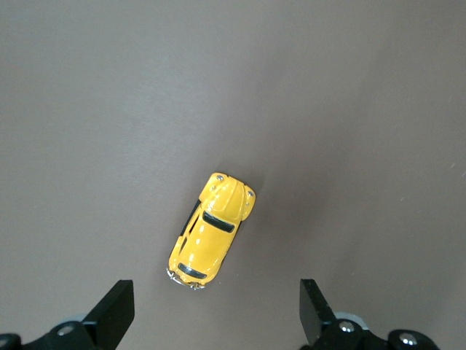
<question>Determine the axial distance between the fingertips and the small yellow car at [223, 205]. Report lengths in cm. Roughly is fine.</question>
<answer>Looks like 8 cm.</answer>
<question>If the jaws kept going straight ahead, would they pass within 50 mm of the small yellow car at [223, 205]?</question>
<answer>yes</answer>
